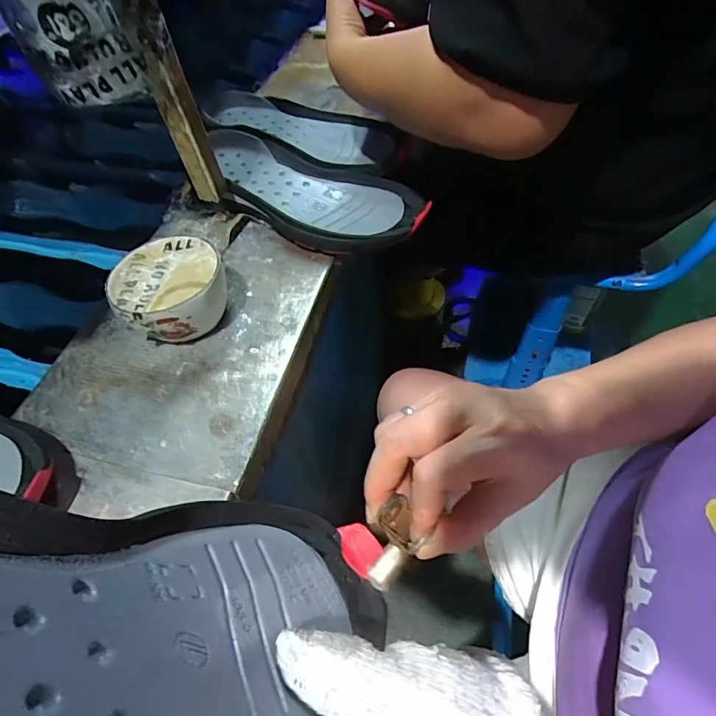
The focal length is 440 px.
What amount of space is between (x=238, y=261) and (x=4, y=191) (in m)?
0.58

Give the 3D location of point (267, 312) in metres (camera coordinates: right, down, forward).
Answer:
(-0.094, -0.047, 0.459)

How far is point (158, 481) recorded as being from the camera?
0.36 meters

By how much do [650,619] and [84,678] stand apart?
0.25m

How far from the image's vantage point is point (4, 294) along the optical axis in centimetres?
62.2

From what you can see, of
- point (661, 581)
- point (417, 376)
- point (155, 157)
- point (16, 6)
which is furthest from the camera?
point (155, 157)

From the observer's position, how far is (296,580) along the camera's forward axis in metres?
0.22

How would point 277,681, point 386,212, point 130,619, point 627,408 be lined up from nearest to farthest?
point 130,619 < point 277,681 < point 627,408 < point 386,212

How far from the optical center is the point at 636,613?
0.760 ft

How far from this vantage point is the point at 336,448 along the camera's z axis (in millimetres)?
726

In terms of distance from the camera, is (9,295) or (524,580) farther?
(9,295)

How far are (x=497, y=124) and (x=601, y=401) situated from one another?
0.716 ft

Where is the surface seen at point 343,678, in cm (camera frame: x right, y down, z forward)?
(-0.5, 11.8, 16.2)

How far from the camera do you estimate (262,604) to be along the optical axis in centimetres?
19.7

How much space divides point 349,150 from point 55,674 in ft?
1.98

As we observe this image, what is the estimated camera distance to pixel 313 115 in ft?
2.12

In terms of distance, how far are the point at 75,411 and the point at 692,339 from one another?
510 mm

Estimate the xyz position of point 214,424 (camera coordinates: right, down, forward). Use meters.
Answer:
(-0.126, 0.059, 0.388)

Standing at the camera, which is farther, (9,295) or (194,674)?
(9,295)

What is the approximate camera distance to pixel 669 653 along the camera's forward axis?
8.06 inches

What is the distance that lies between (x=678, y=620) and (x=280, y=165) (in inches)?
22.32

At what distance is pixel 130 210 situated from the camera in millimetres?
702

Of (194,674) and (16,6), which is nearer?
(194,674)
